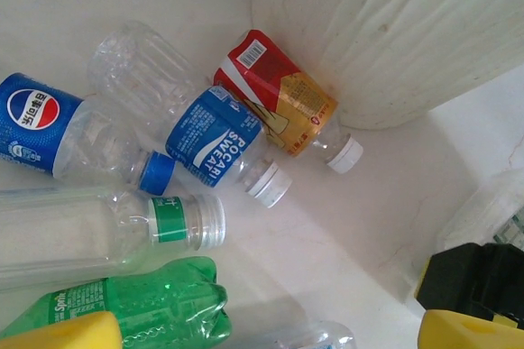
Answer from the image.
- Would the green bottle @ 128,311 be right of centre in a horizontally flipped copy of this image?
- Yes.
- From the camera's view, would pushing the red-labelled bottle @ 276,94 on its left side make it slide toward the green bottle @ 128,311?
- No.
